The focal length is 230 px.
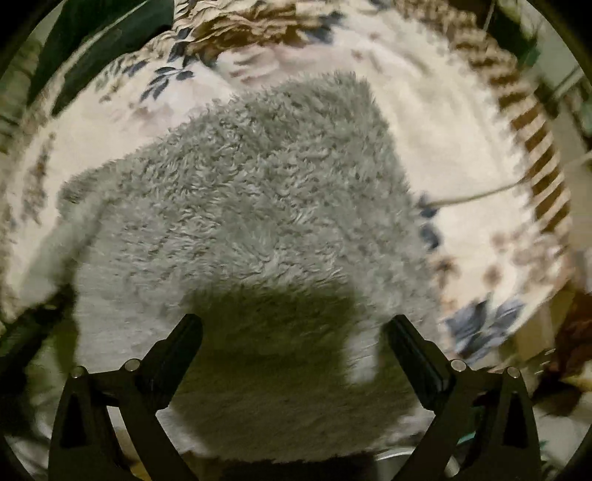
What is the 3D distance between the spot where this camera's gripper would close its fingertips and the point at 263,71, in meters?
0.185

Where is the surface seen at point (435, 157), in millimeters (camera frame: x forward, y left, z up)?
(136, -106, 70)

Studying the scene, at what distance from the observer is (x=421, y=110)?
0.135 m

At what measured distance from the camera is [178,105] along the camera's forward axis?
147 millimetres

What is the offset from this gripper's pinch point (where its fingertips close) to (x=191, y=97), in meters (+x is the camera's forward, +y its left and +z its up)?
(0.017, 0.089, 0.167)

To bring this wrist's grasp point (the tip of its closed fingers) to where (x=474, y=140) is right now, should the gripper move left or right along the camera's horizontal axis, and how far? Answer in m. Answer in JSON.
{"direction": "right", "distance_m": 0.153}

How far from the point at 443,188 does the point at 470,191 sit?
29 mm

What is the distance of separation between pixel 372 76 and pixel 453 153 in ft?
0.295

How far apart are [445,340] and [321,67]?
0.815ft

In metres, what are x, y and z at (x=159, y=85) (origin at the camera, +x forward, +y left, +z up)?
(0.152, 0.136, 0.166)

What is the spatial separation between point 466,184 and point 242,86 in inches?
7.63

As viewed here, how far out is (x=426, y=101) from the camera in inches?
5.30

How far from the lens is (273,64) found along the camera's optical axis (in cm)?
14.2

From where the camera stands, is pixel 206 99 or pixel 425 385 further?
pixel 206 99

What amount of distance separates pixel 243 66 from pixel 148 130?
9.9 cm

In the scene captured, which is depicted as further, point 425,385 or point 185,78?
point 185,78

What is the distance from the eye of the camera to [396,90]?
0.136 metres

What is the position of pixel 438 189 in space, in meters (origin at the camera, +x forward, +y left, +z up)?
(0.138, -0.105, 0.045)

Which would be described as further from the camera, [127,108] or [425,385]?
[127,108]

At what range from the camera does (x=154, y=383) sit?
61 millimetres

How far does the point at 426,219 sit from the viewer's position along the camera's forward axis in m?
0.140

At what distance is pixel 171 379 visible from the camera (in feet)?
0.240

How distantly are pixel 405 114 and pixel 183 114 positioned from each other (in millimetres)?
177

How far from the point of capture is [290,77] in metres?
0.141
